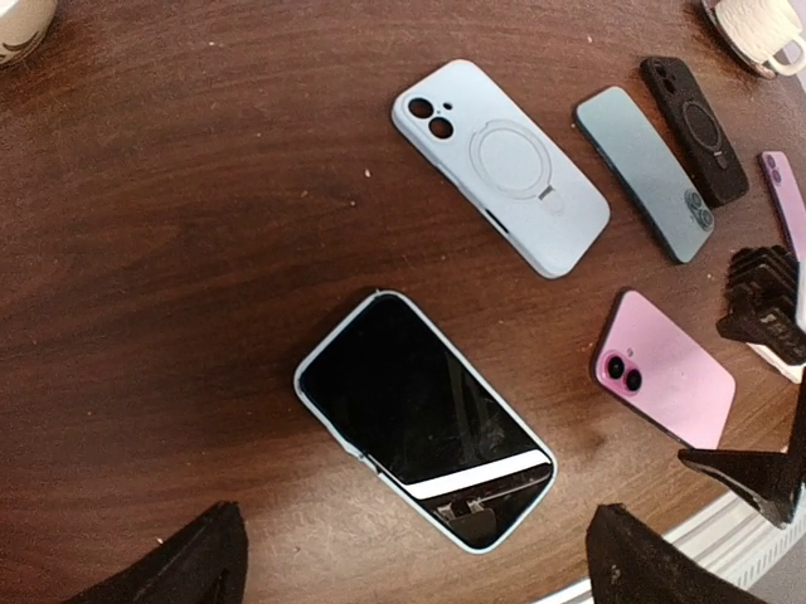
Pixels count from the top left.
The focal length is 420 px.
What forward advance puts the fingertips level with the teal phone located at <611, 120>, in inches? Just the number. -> 10.1
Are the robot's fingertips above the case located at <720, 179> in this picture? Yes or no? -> No.
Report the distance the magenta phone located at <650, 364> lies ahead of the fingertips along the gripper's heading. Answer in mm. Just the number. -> 160
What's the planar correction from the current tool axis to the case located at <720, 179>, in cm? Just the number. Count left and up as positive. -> (-27.0, 7.4)
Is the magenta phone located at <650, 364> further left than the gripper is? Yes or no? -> No.
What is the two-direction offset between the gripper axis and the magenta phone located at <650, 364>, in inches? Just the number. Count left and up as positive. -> (-6.2, -2.0)
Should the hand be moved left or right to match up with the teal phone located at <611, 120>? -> right
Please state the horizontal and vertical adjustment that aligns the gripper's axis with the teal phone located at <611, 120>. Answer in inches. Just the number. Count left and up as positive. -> (-5.8, 4.3)
